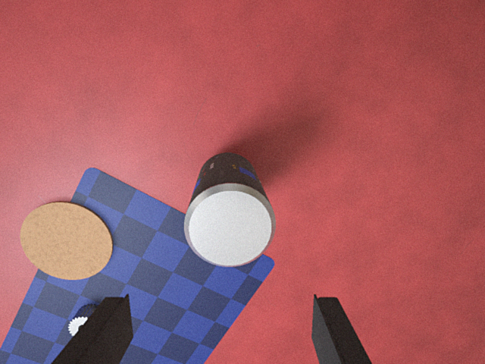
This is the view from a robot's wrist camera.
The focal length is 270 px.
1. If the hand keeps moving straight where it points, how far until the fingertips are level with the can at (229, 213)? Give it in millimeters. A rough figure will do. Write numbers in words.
eighty-five millimetres
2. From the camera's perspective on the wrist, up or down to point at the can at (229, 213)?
up
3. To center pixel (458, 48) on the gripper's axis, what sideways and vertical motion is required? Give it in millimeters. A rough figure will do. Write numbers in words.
two hundred thirty-two millimetres to the right; one hundred fifty-one millimetres up
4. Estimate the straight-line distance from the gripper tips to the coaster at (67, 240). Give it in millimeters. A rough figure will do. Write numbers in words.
two hundred eighty-one millimetres
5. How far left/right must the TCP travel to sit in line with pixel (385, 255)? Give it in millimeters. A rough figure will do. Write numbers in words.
one hundred ninety-three millimetres to the right
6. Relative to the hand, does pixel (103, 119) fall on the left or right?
left
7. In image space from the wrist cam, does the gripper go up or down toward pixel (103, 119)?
up
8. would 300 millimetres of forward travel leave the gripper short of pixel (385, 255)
no
